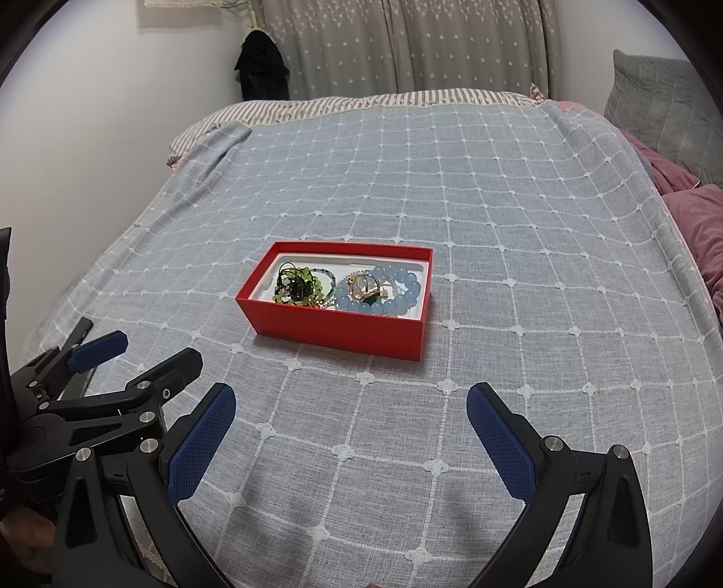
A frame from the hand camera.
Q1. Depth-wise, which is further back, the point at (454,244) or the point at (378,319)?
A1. the point at (454,244)

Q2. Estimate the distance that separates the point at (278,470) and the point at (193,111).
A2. 236.5 cm

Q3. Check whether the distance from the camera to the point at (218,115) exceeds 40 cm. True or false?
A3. true

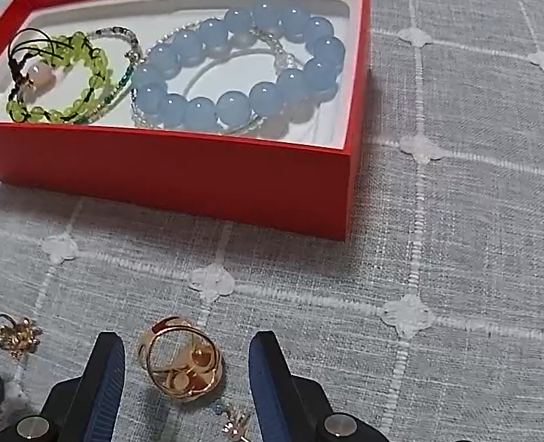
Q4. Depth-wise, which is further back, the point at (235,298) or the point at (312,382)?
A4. the point at (235,298)

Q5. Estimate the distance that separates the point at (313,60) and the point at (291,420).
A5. 11.9 cm

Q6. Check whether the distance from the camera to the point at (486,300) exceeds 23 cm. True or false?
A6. false

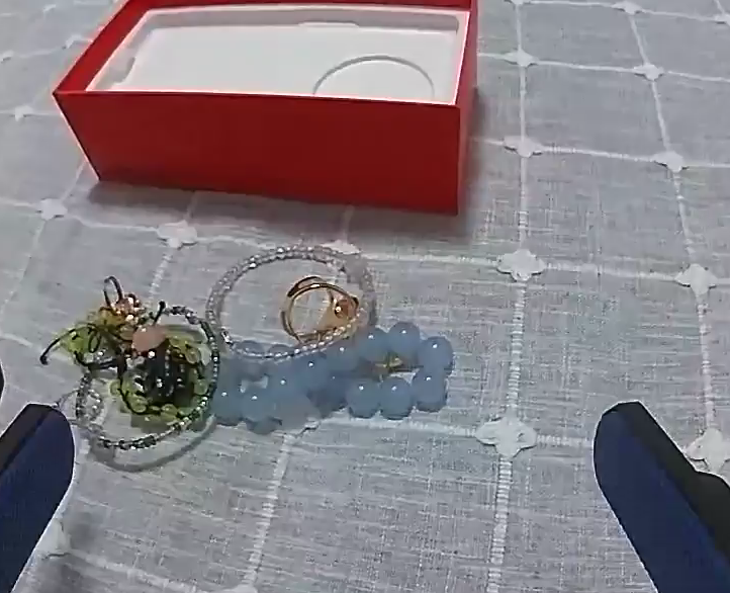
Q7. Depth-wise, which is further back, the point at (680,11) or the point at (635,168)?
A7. the point at (680,11)

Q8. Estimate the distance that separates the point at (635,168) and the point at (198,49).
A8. 22.0 cm

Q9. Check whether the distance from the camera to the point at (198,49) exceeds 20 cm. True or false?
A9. true

